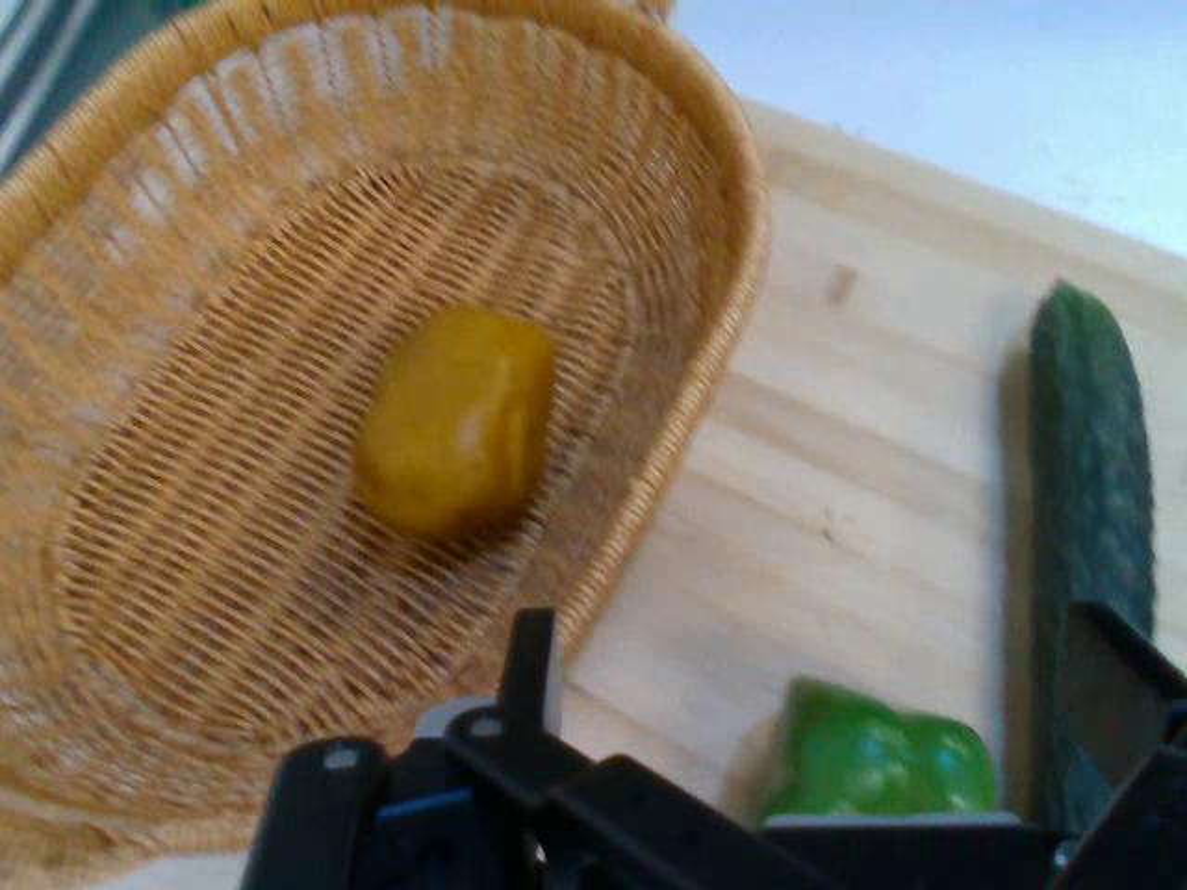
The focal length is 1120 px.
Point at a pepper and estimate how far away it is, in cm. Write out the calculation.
Position in the image: (872, 761)
Edge pixels: (773, 750), (984, 742)
Apparent span = √((984 − 773)² + (750 − 742)²) = 211 px
True span ≈ 6.1 cm
Depth = focal length × true span / apparent span = 1120 × 6.1 / 211 = 32.4 cm
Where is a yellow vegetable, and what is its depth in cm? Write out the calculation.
Position in the image: (457, 425)
Edge pixels: (440, 539), (469, 305)
Apparent span = √((469 − 440)² + (539 − 305)²) = 236 px
True span ≈ 8.4 cm
Depth = focal length × true span / apparent span = 1120 × 8.4 / 236 = 39.9 cm
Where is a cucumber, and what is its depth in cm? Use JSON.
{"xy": [1089, 540], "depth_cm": 36.4}
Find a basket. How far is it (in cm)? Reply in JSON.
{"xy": [714, 353], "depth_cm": 35.5}
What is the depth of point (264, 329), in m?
0.454
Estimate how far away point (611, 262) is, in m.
0.465
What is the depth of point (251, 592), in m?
0.397
